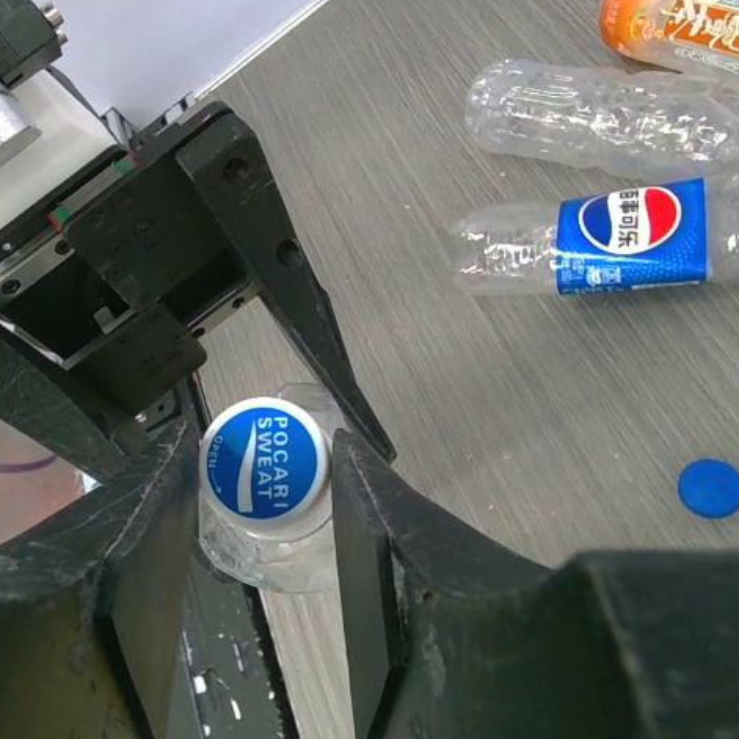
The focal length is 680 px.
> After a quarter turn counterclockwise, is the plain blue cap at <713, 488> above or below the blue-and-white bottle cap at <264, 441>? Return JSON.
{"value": "above"}
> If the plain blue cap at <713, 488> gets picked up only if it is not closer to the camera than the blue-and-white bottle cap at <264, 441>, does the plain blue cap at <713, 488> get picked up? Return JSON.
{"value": "yes"}
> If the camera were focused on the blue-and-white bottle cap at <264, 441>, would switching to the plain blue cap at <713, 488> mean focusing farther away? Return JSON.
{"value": "yes"}
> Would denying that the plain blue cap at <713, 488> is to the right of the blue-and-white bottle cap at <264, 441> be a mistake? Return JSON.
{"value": "yes"}
